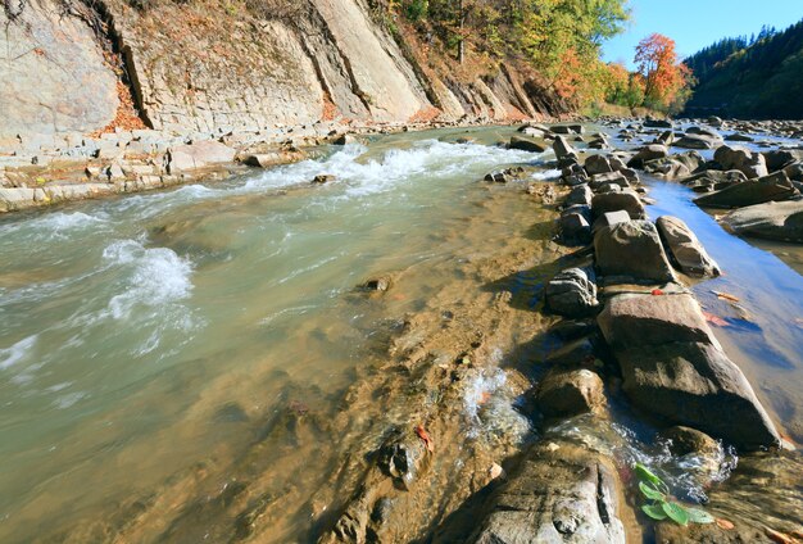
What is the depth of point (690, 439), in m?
2.29
